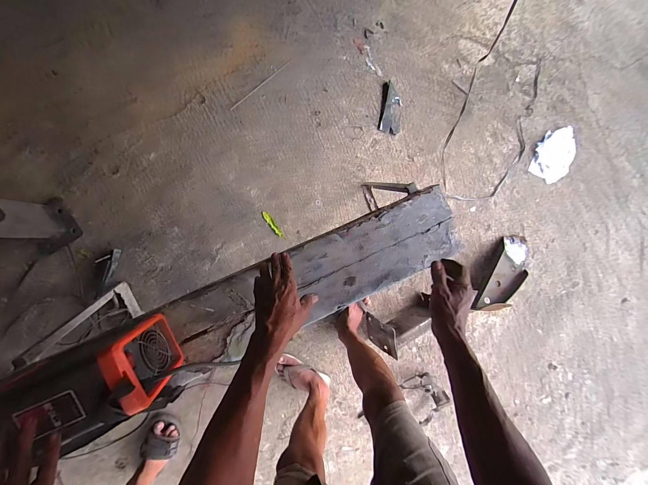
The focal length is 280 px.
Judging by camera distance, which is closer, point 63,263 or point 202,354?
point 202,354

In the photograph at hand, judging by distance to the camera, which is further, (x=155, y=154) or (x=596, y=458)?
(x=596, y=458)

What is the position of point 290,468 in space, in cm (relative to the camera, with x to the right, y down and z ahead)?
(-7.2, 48.6, 60.6)

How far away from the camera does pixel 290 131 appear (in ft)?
3.283

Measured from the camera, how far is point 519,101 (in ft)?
3.651

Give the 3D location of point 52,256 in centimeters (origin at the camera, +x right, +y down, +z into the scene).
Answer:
(-87.8, 4.4, 91.3)

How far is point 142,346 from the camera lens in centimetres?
47.0

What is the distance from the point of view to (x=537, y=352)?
128.8cm

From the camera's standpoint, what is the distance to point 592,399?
4.696 ft

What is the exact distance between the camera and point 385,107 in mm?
1035

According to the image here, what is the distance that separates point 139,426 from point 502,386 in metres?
1.529

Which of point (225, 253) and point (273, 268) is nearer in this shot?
point (273, 268)

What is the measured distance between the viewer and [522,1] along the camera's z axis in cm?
109.9

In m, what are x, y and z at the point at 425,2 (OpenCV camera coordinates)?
(0.381, -0.900, 1.055)

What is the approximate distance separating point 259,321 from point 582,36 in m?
1.627

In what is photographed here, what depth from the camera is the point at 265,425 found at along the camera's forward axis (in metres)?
1.122

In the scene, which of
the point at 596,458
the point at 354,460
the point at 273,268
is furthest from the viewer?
the point at 596,458

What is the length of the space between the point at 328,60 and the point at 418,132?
41.7cm

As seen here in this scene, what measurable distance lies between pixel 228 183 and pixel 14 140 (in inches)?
26.63

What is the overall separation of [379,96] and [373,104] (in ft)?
0.123

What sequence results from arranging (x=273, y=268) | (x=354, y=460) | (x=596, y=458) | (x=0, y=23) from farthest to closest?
(x=596, y=458)
(x=354, y=460)
(x=0, y=23)
(x=273, y=268)

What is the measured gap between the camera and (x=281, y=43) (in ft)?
3.248

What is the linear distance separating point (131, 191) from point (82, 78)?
1.316ft
